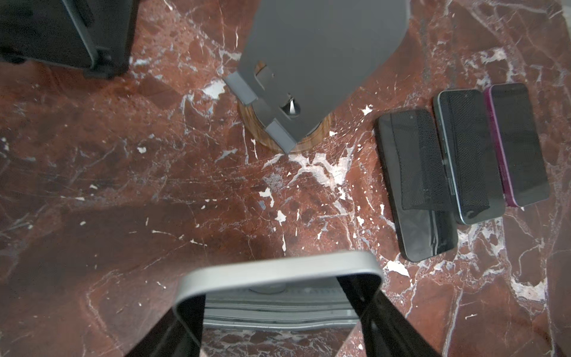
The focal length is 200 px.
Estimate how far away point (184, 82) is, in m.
0.177
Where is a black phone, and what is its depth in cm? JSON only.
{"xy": [470, 161], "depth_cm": 23.5}
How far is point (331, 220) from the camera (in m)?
0.194
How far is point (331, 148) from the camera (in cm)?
20.3
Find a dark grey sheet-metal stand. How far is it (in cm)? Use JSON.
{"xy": [322, 43], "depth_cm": 9.7}
